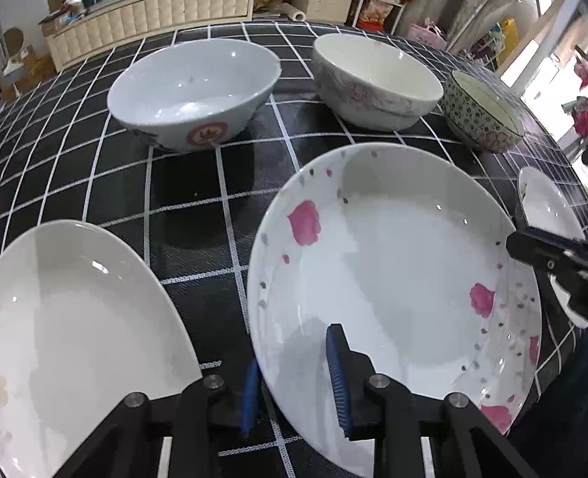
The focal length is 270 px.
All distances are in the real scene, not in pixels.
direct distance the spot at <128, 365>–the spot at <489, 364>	20.6 centimeters
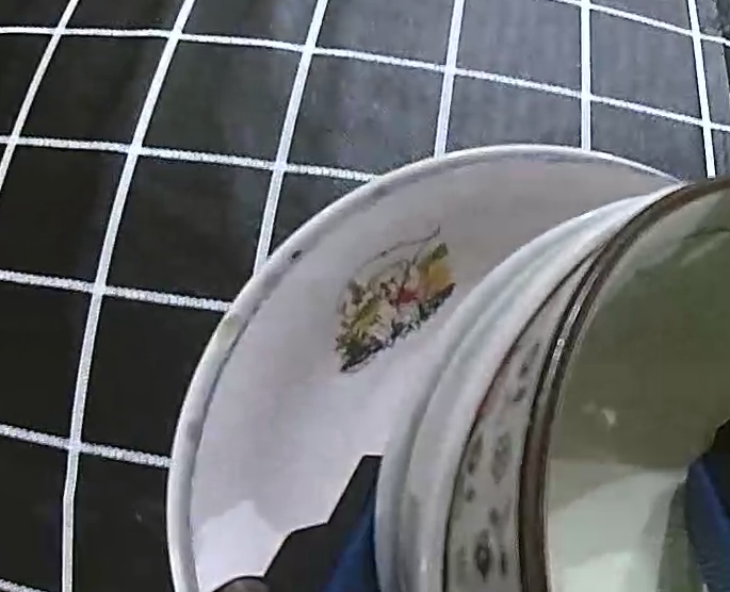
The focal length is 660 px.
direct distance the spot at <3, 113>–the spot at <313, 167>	11.5 centimeters
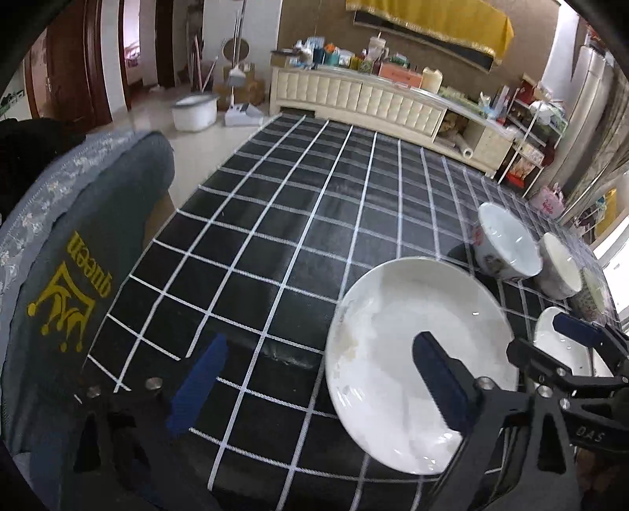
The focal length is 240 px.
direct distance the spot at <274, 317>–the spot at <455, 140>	187.6 centimeters
